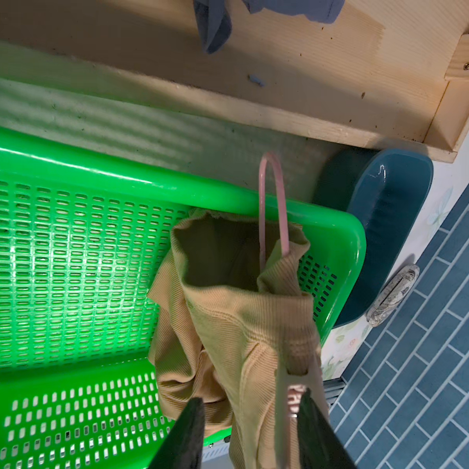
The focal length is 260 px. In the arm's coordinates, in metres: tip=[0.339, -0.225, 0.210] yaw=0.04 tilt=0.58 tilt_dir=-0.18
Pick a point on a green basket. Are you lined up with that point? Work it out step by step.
Green basket: pixel (27, 227)
Where the gripper would land: (132, 206)
Offset right in the image ≈ -0.073 m
Offset up in the image ≈ 0.001 m
Image right, in the arm's axes = (cos(yaw), sin(yaw)) = (cos(0.04), sin(0.04)) = (0.999, 0.040)
Image up, in the arm's axes = (-sin(yaw), cos(yaw)) = (-0.040, 0.999)
Move = offset right × image right + offset up × image up = -0.073 × (0.999, 0.040) + 0.001 × (-0.040, 0.999) = (-0.073, -0.002) m
Target = tip + move = (0.339, -0.225) + (-0.073, -0.002) = (0.266, -0.227) m
Distance to move = √((-0.073)² + (-0.002)²) = 0.073 m
Lined up (within 0.02 m)? 0.073 ≥ 0.02, so no
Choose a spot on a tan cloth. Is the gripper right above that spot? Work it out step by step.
Tan cloth: pixel (236, 315)
Where the gripper would land: (132, 206)
Offset right in the image ≈ 0.025 m
Offset up in the image ≈ -0.022 m
Image right, in the arm's axes = (cos(yaw), sin(yaw)) = (cos(0.04), sin(0.04)) = (0.999, 0.040)
Image up, in the arm's axes = (-sin(yaw), cos(yaw)) = (-0.040, 0.999)
Move = offset right × image right + offset up × image up = 0.025 × (0.999, 0.040) + (-0.022) × (-0.040, 0.999) = (0.026, -0.021) m
Target = tip + move = (0.339, -0.225) + (0.026, -0.021) = (0.365, -0.246) m
Distance to move = √(0.026² + (-0.021)²) = 0.033 m
Lined up (within 0.02 m)? 0.033 ≥ 0.02, so no
